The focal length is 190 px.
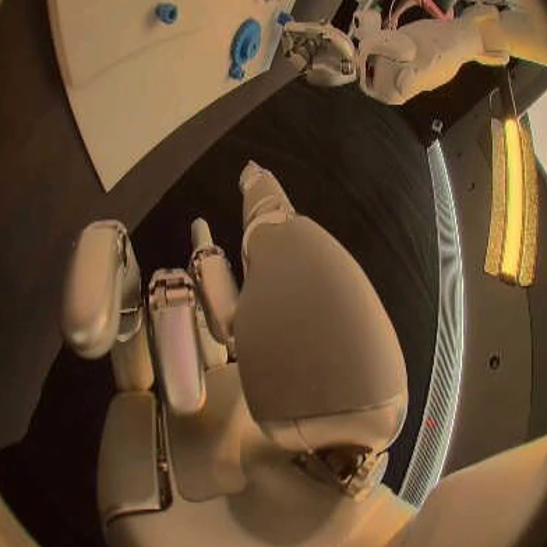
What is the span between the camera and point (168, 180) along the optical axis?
0.27m

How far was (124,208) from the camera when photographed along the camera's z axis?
0.20 meters

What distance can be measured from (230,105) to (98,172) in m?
0.28

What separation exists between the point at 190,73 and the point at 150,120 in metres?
0.07

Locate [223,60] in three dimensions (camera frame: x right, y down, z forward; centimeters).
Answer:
(-6.5, -23.7, 18.9)

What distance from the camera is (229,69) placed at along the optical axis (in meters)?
0.21

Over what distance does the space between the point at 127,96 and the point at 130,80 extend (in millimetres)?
14

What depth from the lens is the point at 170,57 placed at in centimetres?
11.7

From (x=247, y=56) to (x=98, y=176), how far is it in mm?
239

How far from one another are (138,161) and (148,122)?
0.05m

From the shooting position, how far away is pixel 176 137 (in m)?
0.22

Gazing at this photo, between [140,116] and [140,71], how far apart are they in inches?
1.69

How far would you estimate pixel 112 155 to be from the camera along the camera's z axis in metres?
0.13

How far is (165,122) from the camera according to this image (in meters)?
0.18

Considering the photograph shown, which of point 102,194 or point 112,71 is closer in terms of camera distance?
point 112,71

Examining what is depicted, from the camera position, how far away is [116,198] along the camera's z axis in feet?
0.58

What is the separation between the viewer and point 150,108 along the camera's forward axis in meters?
0.14

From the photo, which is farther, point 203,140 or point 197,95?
point 203,140

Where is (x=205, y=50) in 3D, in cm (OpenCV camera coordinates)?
(-7.6, -20.9, 14.9)

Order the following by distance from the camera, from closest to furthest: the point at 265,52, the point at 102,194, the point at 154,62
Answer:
the point at 154,62, the point at 102,194, the point at 265,52

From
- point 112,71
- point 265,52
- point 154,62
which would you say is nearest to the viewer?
point 112,71

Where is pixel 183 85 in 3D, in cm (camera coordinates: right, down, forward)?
(-10.5, -17.7, 16.2)

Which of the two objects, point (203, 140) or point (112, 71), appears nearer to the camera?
point (112, 71)
